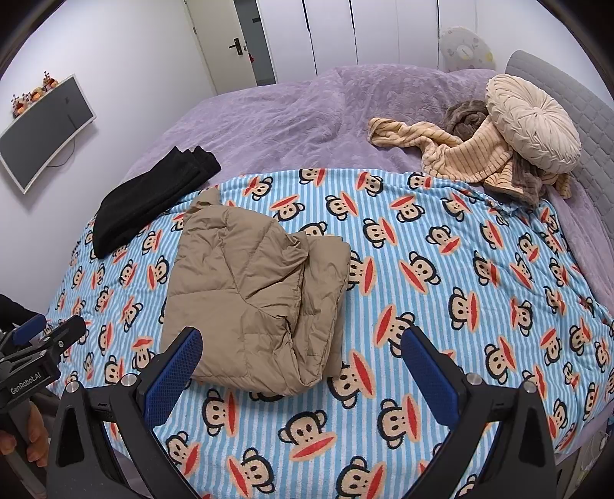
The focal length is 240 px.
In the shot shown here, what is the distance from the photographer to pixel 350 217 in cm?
50.2

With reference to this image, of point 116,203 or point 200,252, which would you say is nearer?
point 200,252

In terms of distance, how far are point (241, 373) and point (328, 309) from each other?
5.35 inches

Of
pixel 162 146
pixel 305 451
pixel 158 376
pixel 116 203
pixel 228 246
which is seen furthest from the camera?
pixel 162 146

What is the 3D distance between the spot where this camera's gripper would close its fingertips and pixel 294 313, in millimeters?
177

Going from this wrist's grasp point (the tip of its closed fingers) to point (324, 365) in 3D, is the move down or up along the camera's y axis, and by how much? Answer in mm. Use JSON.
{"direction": "down", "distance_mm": 92}

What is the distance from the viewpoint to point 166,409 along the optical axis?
6.8 cm

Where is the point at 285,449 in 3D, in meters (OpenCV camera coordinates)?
(-0.023, 0.270, 0.259)

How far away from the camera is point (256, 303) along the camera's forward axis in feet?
1.00

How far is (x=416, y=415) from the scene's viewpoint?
264 mm

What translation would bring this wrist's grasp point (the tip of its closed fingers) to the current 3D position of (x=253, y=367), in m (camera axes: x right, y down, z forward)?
(-0.058, 0.089, 0.126)

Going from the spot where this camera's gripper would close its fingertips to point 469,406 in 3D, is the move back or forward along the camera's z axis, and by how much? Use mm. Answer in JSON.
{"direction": "back", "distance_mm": 83}

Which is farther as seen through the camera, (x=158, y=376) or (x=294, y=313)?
(x=294, y=313)

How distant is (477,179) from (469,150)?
87mm

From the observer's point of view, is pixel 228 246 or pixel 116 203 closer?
pixel 228 246

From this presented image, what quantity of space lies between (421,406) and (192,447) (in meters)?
0.36

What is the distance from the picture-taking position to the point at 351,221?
1.625ft

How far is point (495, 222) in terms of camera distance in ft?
1.37

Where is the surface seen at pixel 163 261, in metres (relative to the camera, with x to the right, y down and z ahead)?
(-0.318, 0.000, 0.477)

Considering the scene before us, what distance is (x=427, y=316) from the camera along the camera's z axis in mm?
357

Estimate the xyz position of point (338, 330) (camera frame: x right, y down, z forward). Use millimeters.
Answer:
(53, 100, 330)

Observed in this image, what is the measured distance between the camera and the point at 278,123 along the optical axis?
2.290 ft

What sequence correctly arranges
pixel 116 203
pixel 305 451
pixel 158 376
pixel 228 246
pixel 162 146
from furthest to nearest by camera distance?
pixel 162 146
pixel 116 203
pixel 228 246
pixel 305 451
pixel 158 376

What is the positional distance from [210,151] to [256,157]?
0.20 metres

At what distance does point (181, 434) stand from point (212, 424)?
0.211 feet

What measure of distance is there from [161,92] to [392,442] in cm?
232.1

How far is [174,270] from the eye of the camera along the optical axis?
353mm
